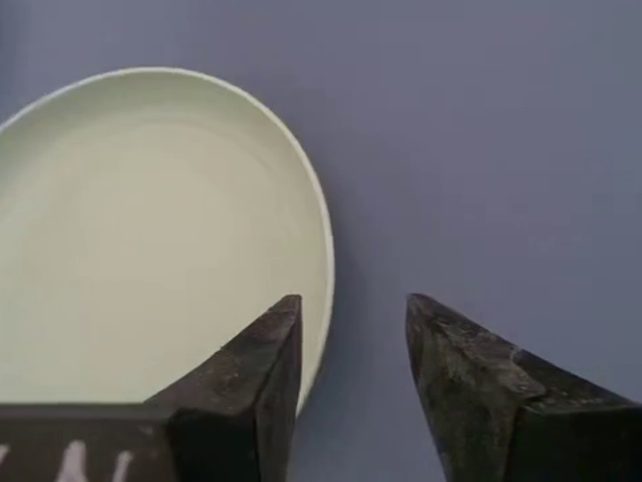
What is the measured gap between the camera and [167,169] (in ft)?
0.664

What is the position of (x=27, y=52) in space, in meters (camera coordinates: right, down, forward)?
(-0.181, -0.116, 0.263)

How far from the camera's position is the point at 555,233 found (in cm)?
16.3

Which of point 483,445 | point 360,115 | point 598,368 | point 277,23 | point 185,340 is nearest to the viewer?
point 483,445

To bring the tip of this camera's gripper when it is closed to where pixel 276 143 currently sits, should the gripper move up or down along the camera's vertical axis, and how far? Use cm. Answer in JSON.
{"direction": "up", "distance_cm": 5.9}

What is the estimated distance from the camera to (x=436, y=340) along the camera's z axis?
0.084 m

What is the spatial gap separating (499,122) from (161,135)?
6.03 inches

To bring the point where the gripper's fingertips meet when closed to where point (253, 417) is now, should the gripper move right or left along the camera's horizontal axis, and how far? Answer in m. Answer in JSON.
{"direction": "left", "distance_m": 0.018}

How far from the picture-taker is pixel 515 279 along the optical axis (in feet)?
0.528

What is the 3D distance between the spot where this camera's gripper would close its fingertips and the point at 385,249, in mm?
70

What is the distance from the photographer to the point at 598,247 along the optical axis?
0.519 feet

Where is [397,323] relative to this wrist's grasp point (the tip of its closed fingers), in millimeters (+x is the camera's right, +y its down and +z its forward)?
(20, 11, 55)

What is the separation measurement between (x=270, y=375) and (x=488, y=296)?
0.383 ft

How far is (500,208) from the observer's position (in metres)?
0.171

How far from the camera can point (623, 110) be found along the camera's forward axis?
0.566ft

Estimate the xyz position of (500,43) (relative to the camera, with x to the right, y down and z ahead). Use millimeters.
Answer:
(81, -88, 194)

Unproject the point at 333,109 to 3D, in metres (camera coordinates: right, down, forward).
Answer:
(0.006, -0.061, 0.202)

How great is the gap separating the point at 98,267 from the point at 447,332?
0.170 m

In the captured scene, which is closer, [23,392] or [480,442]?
[480,442]

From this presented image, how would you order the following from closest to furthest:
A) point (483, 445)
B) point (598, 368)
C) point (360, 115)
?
point (483, 445), point (598, 368), point (360, 115)

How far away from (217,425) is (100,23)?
0.286 metres

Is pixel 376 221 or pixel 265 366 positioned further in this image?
pixel 376 221

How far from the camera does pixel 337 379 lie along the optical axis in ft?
0.535

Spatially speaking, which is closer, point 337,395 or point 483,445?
point 483,445

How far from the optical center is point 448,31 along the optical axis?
202 mm

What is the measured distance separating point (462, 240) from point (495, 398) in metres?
0.113

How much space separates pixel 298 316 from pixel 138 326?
0.386 ft
